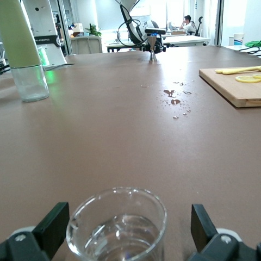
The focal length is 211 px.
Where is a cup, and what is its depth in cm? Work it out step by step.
Pixel: (117, 222)
Opposite edges: (68, 224), (166, 224)
Span in pixels = 166 − 68 = 98 px
Physical span ≈ 7.2 cm
Depth = focal length × physical span ÷ span in pixels = 211 × 7.2 ÷ 98 = 15.5 cm
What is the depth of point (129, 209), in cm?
17.5
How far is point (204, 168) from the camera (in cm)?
23.2
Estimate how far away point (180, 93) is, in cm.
50.3
